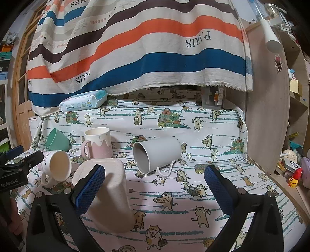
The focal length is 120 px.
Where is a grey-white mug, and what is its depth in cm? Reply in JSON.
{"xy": [158, 155], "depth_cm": 26.8}
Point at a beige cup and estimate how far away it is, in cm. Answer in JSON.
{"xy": [108, 196], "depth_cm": 10.7}
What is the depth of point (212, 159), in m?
0.390
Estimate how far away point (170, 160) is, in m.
0.297
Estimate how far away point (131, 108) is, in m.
0.386
